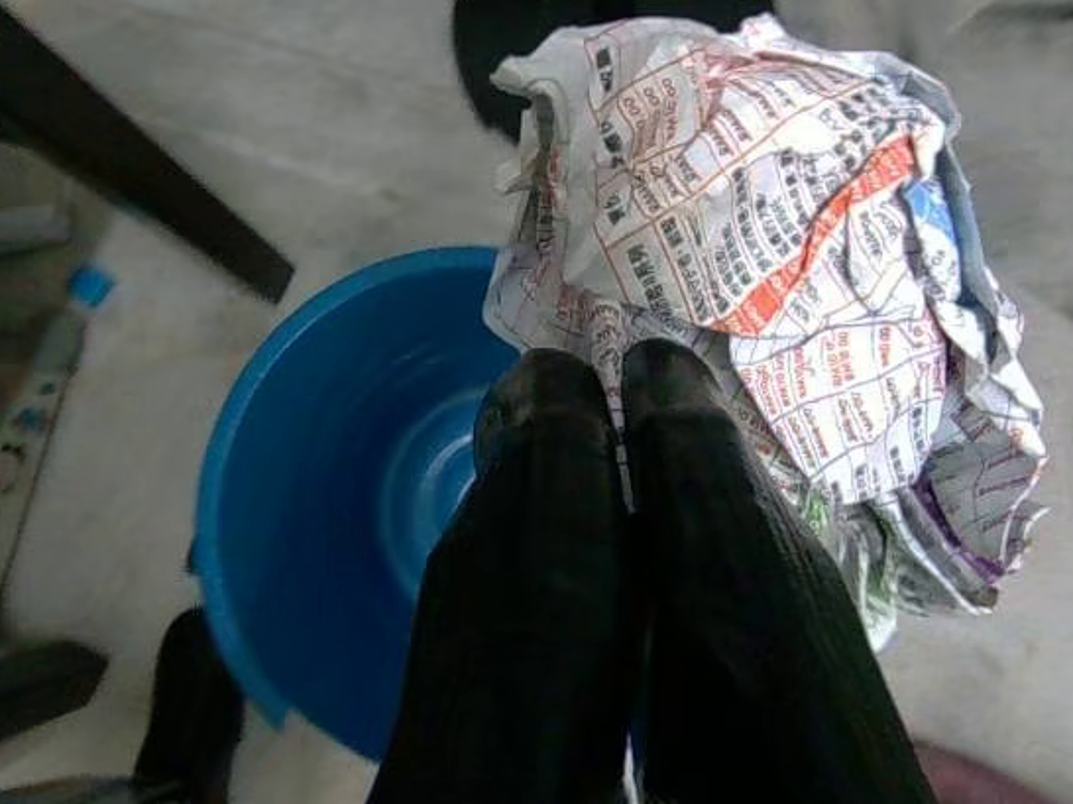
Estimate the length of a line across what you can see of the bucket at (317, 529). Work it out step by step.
True size ~ 22.8 cm
Edge pixels: (258, 708), (410, 253)
Size in the image = sqrt((410 - 258)**2 + (708 - 253)**2) = 480 px
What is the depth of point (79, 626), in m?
0.643
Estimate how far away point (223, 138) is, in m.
0.720
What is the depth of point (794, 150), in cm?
11.8
